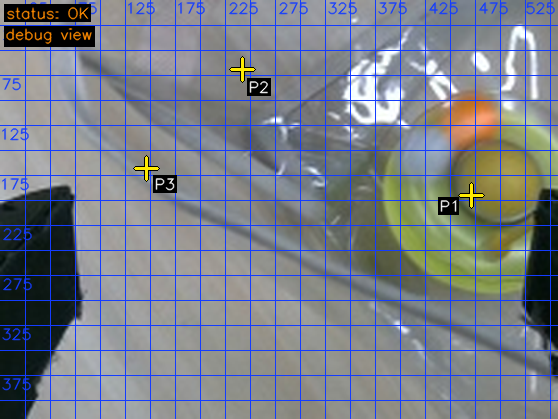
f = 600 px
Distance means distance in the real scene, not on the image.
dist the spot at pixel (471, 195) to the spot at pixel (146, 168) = 155 mm
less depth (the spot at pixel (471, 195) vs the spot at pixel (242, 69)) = the spot at pixel (471, 195)
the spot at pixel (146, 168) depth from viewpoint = 298 mm
